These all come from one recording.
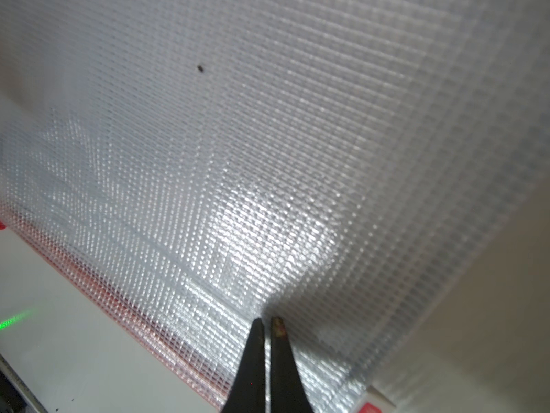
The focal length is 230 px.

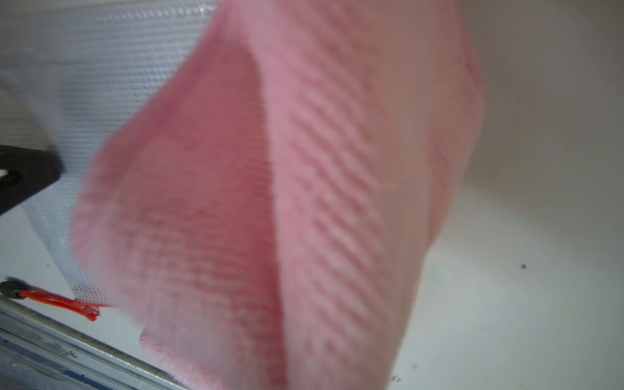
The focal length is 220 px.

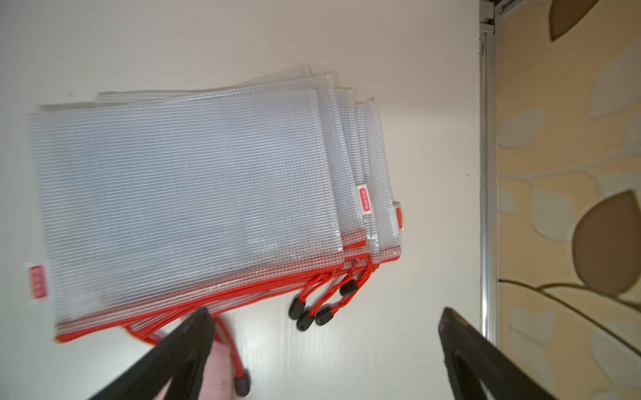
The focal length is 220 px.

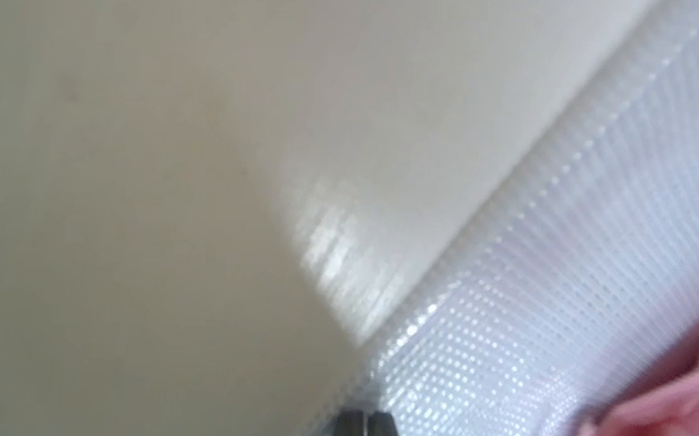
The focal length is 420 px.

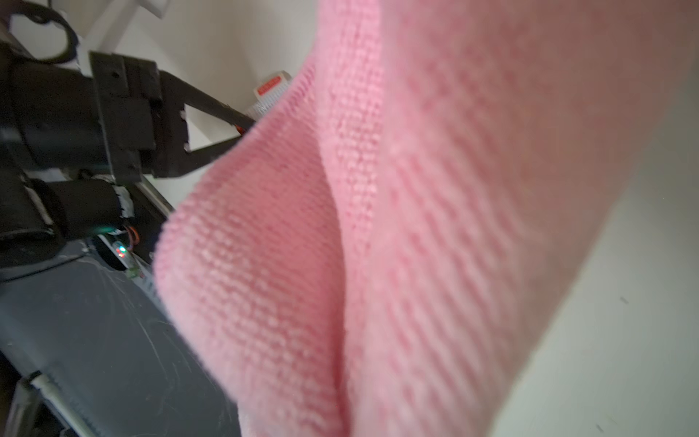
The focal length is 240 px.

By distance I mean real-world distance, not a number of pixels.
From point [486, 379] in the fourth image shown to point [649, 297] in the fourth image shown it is 53 millimetres.
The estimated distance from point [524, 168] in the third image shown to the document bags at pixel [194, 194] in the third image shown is 423 millimetres.
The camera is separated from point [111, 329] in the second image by 192 millimetres.
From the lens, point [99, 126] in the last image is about 148 millimetres away.
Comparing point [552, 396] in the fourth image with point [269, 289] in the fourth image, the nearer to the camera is point [269, 289] in the fourth image.
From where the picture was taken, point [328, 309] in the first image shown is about 81 millimetres away.
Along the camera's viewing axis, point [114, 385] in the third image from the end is 61 millimetres out.
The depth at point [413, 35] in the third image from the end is 279 millimetres.
